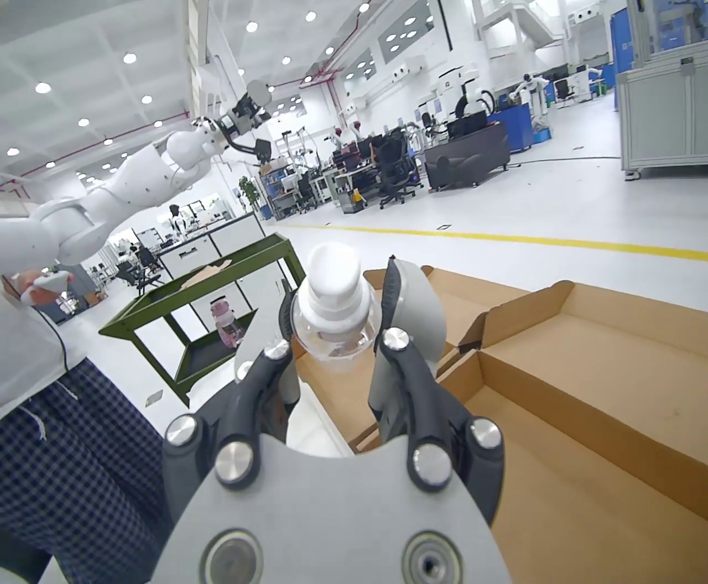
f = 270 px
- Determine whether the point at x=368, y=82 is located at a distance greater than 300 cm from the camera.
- yes
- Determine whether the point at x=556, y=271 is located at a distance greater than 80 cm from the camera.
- yes
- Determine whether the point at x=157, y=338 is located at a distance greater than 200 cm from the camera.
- yes
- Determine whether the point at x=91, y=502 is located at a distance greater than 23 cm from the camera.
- yes
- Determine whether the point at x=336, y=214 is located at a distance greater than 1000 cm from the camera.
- no
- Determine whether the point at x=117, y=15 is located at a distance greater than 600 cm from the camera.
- no
